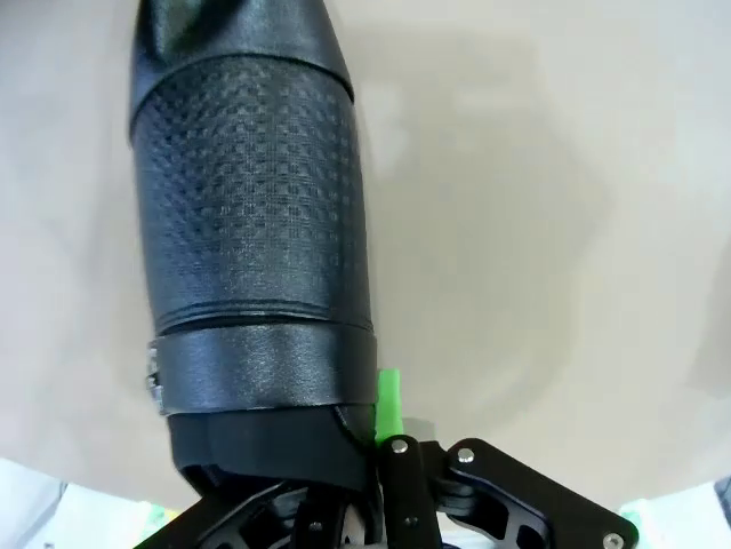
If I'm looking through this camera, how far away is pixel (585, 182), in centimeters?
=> 16.0 centimeters.
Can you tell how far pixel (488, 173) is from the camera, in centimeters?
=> 16.1 centimeters.
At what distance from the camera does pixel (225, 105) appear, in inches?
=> 3.7 inches.
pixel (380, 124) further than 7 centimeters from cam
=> Yes.
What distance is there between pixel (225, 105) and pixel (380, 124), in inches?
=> 2.9 inches.
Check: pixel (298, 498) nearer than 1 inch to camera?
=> No.
